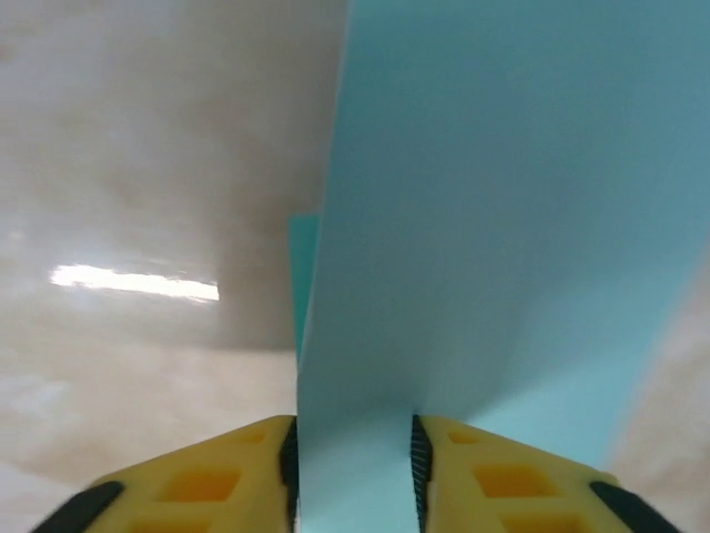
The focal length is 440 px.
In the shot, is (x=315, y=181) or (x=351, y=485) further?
(x=351, y=485)

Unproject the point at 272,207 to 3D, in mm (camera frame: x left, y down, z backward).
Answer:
(18, -14, -93)

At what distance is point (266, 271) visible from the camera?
100mm

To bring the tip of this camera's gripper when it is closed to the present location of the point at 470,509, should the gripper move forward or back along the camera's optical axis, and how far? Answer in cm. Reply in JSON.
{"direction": "back", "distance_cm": 3.7}

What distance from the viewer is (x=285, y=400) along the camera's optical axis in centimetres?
11.7

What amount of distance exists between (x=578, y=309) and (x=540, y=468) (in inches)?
2.21

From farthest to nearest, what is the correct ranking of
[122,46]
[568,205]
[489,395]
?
[489,395]
[568,205]
[122,46]

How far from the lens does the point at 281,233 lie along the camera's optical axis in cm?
9.6

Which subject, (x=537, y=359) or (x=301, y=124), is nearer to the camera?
(x=301, y=124)

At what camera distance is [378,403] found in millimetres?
114

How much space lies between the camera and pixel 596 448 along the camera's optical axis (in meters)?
0.14

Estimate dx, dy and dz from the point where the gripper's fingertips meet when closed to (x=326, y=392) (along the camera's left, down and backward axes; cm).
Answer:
(0.8, -0.5, -1.6)

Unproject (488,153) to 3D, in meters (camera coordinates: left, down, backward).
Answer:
(-0.028, -0.025, -0.091)

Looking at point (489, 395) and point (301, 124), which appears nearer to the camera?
point (301, 124)

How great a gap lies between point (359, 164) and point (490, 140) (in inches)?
1.09

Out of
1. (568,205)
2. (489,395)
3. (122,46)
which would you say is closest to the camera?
(122,46)

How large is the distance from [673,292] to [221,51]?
0.12m

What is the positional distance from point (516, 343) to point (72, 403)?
115mm

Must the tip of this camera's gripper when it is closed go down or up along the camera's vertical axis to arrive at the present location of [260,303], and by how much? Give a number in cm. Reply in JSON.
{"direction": "up", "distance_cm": 2.8}

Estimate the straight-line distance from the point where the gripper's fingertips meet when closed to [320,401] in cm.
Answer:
1.9

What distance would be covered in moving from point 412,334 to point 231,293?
0.04m

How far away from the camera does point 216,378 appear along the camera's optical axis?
4.38 inches

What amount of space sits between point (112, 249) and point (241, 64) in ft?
0.16

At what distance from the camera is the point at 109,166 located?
86mm

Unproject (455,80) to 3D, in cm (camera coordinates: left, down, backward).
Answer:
(-2.0, -3.7, -8.5)

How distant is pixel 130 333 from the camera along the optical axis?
0.339 feet

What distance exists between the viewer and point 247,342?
108 millimetres
